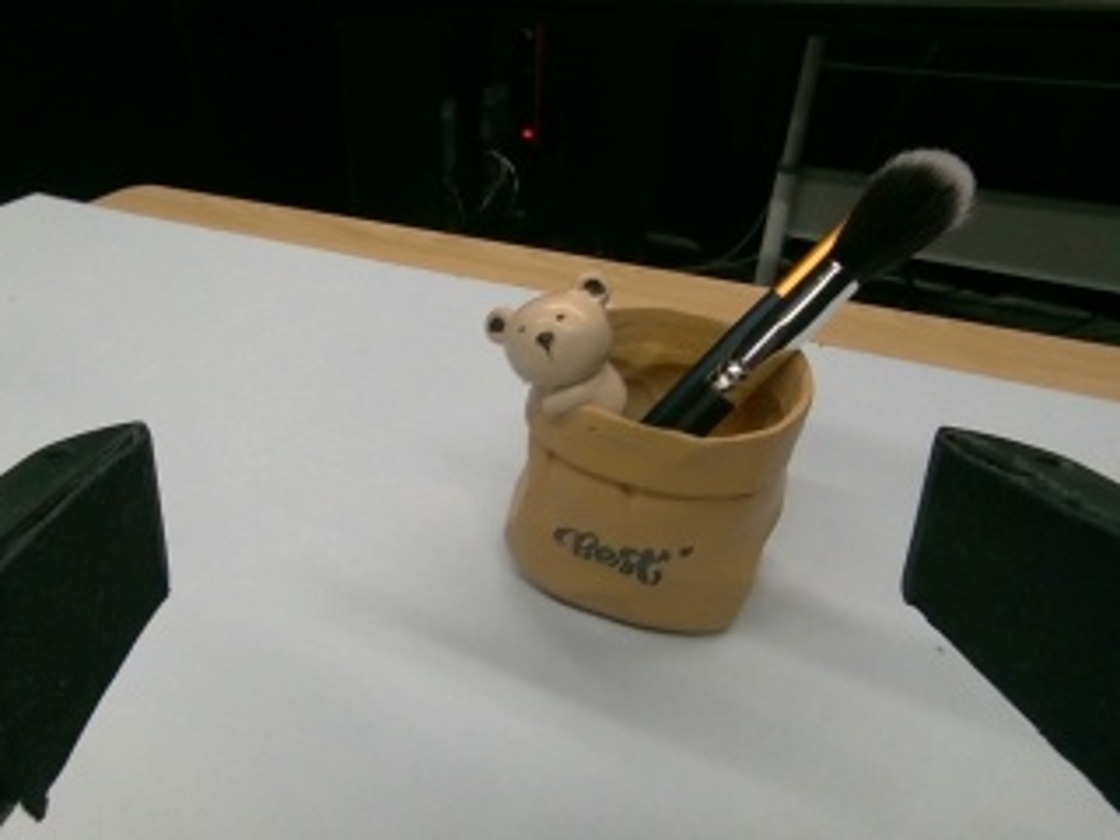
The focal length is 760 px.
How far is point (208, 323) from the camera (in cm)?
41.9
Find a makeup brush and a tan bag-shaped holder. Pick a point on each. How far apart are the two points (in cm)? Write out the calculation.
Makeup brush: at (911, 204), depth: about 19.1 cm
Tan bag-shaped holder: at (642, 516), depth: about 20.6 cm
Offset in the image plane: about 10.4 cm
Depth offset = 20.6 - 19.1 = 1.5 cm
Total distance = sqrt(offset in the image plane^2 + depth offset^2) = sqrt(10.4^2 + 1.5^2) = 10.5 cm
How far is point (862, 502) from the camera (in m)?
0.279
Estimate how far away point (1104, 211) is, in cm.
129.9
